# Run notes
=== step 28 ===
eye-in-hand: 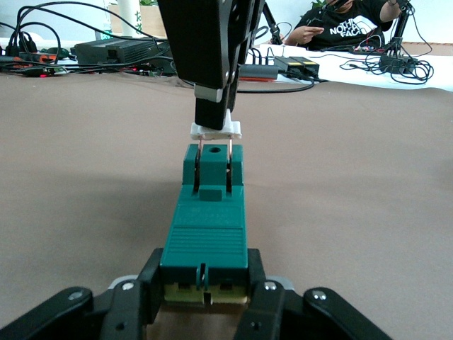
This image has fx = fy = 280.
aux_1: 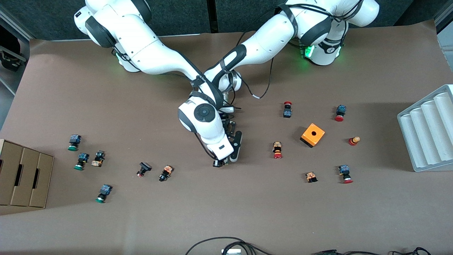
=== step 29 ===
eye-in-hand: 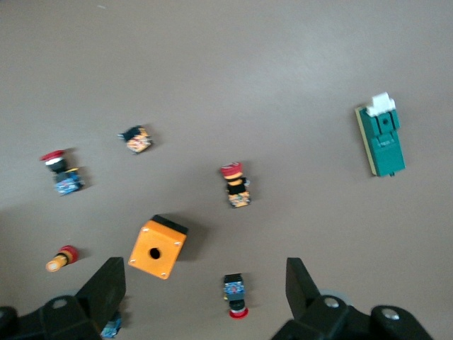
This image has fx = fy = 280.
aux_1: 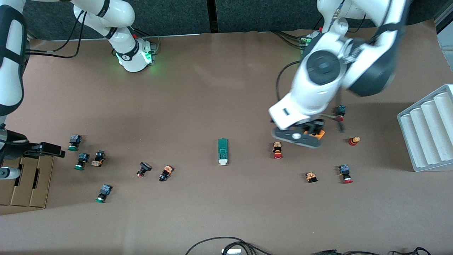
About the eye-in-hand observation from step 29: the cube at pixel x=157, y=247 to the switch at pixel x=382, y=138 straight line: 16.2 inches
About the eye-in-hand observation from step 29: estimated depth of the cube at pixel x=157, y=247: 18.2 inches
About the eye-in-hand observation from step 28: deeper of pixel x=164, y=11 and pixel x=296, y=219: pixel x=296, y=219
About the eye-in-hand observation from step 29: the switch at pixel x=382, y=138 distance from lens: 17.4 inches
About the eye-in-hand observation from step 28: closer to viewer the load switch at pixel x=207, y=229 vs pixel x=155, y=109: the load switch at pixel x=207, y=229
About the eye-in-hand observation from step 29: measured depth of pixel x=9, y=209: 21.0 inches
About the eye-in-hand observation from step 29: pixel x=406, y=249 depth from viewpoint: 20.0 inches
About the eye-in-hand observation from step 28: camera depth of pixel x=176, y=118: 15.3 inches
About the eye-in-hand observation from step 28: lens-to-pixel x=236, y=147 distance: 7.9 inches
